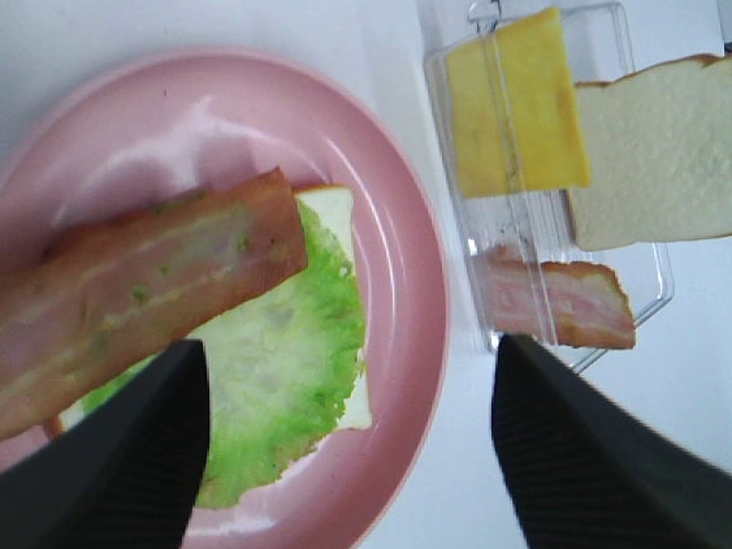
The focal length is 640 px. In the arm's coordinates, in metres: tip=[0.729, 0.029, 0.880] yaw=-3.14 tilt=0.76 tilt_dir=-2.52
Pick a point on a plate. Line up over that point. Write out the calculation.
Plate: pixel (164, 125)
Going straight down, the gripper lands at: (128, 321)
Offset right in the image ≈ 0.022 m
Offset up in the image ≈ 0.071 m
Image right, in the arm's axes = (cos(yaw), sin(yaw)) = (cos(-3.14), sin(-3.14)) = (-1.000, -0.002)
Image up, in the arm's axes = (-sin(yaw), cos(yaw)) = (0.002, -1.000)
Move = offset right × image right + offset up × image up = 0.022 × (-1.000, -0.002) + 0.071 × (0.002, -1.000) = (-0.022, -0.071) m
Goal = tip + move = (0.729, 0.029) + (-0.022, -0.071) = (0.707, -0.042) m
Distance to move = √((-0.022)² + (-0.071)²) = 0.074 m
Lined up already (within 0.02 m)? 0.074 ≥ 0.02, so no
